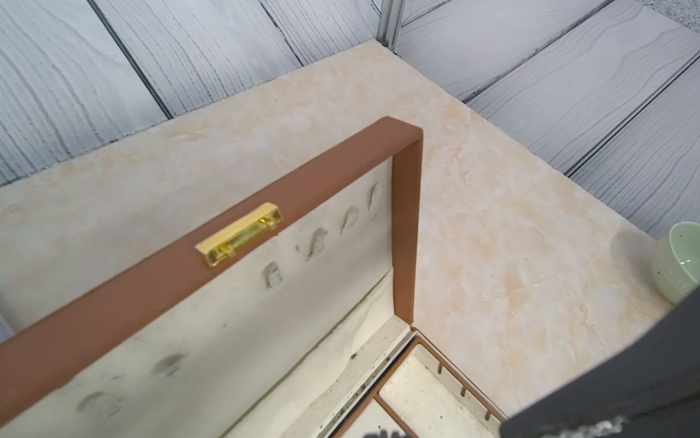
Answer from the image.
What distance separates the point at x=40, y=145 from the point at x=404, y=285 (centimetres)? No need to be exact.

approx. 42 centimetres

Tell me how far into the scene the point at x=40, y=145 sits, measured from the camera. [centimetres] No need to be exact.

approx. 42 centimetres

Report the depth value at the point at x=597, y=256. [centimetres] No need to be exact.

approx. 46 centimetres

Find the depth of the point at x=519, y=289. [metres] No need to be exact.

approx. 0.41 metres

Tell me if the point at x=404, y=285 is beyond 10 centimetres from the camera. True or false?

true

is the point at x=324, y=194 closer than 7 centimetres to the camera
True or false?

false

